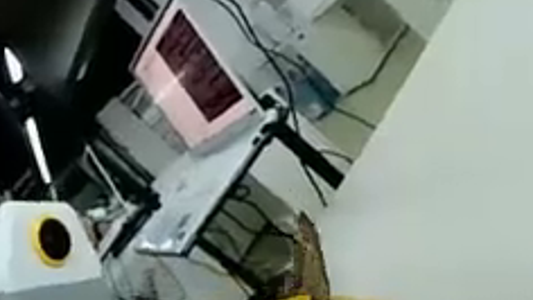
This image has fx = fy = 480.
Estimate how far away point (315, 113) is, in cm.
416.0
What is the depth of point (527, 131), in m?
0.409
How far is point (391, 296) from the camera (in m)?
0.384
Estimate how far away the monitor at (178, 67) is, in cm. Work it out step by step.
Actual span ~ 22.4 cm
Edge pixels: (150, 30), (226, 129)
Span in pixels = sqrt((226 - 150)**2 + (129 - 30)**2) = 125 px
Depth = focal length * actual span / span in pixels = 480 * 22.4 / 125 = 86.0 cm
